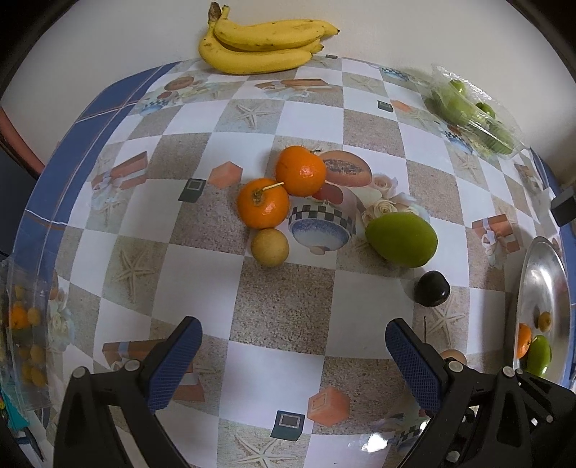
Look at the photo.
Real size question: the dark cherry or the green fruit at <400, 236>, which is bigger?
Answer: the green fruit
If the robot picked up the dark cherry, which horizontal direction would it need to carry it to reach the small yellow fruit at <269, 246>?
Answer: left
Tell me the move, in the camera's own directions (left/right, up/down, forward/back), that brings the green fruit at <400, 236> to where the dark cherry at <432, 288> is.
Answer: right: 3cm, down: 4cm and forward: 0cm
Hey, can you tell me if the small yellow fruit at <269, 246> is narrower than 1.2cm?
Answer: no
